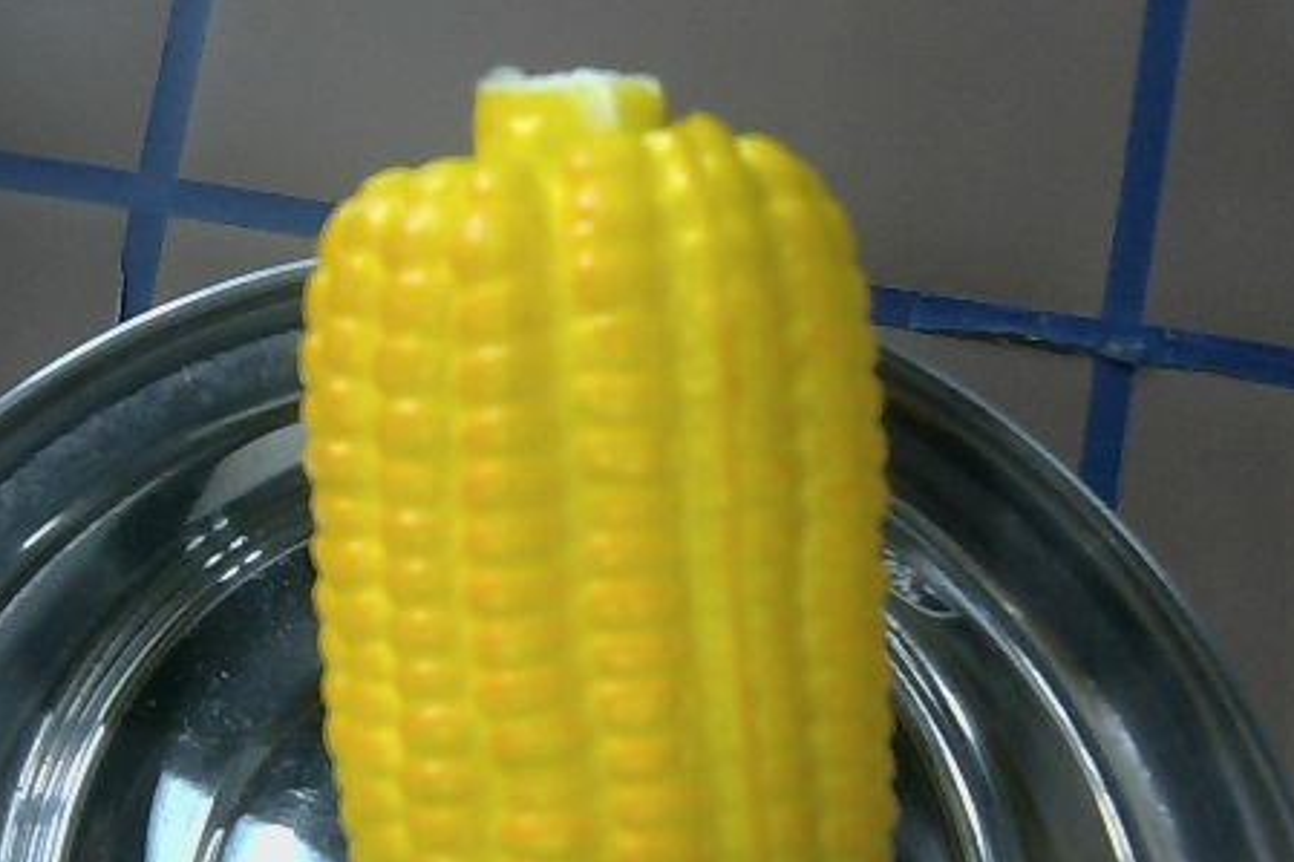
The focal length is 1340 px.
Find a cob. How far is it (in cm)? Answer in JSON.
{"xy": [595, 459], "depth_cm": 11.8}
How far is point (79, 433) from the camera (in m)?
0.205
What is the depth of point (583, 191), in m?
0.118
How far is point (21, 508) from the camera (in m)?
0.206
